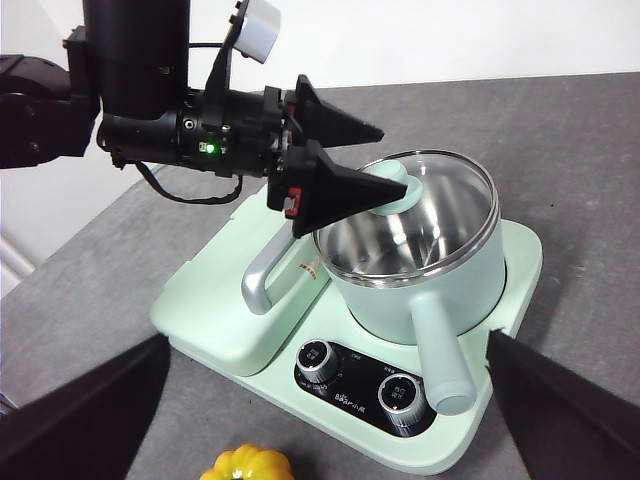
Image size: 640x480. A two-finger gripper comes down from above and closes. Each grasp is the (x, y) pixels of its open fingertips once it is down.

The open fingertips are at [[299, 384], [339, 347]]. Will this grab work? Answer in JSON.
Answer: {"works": true}

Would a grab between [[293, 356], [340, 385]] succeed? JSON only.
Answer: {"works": true}

